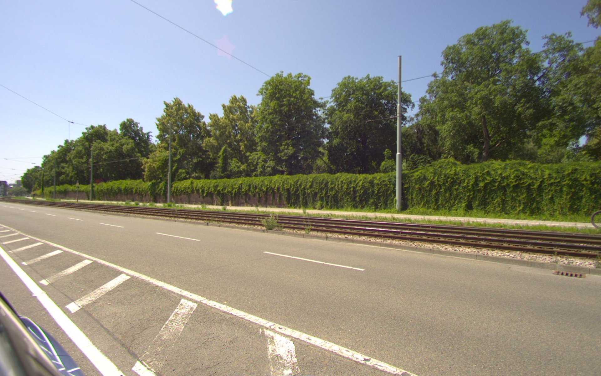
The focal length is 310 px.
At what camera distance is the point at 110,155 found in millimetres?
61693

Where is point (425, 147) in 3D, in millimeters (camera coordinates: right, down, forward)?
(16582, -4850, 39867)

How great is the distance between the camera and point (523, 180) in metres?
16.8

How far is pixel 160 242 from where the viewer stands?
968cm

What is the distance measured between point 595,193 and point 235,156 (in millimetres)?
36802

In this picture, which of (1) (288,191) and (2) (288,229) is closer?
(2) (288,229)

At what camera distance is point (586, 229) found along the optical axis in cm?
1189

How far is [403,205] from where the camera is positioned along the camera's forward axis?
21.2 m

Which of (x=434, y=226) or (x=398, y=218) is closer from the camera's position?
(x=434, y=226)

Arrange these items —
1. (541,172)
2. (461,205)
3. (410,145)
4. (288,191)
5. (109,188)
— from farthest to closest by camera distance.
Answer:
(109,188), (410,145), (288,191), (461,205), (541,172)

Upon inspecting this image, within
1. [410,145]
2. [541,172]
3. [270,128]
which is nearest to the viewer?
[541,172]

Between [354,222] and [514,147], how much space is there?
20.6 metres

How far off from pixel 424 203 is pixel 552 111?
11.9 meters

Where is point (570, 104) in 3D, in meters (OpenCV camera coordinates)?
(17.51, -5.09, 19.90)

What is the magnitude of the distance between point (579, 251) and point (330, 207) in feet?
58.9

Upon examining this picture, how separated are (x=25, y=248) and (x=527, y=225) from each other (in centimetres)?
1763

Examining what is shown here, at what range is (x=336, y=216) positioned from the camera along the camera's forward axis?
62.2ft

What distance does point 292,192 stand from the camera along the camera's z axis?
27729 millimetres

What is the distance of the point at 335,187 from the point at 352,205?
6.66ft

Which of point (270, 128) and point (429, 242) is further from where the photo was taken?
point (270, 128)

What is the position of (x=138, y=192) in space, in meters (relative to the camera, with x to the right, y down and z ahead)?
(-24.37, 0.86, 48.31)

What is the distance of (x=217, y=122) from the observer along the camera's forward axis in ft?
146

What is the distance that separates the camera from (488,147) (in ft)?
86.1
